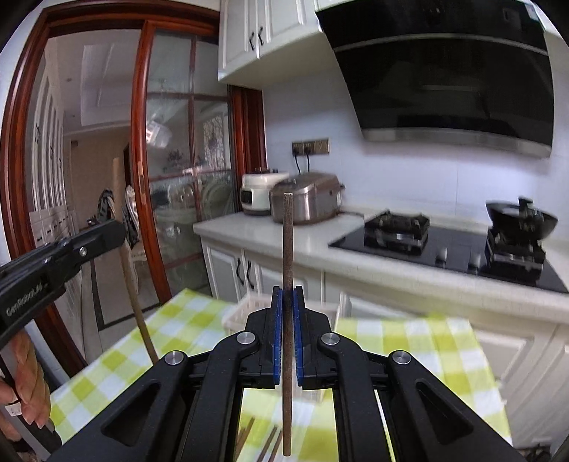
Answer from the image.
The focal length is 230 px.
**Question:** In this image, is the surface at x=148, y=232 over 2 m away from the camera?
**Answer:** no

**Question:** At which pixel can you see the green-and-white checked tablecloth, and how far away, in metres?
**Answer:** x=415, y=345, 0.366 m

